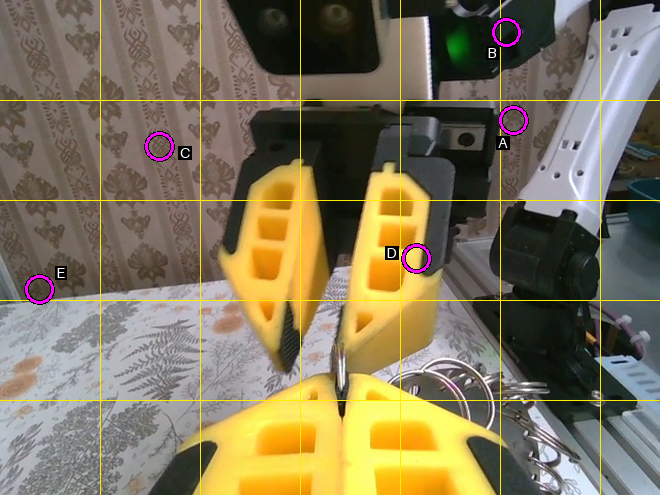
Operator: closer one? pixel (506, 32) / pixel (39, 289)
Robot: pixel (506, 32)
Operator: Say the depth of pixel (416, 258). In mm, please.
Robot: approximately 114mm
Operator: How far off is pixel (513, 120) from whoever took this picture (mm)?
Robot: approximately 636mm
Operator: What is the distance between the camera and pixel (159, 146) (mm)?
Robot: approximately 615mm
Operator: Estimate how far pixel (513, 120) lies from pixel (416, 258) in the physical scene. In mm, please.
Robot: approximately 620mm
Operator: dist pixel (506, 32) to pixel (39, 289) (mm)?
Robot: approximately 795mm
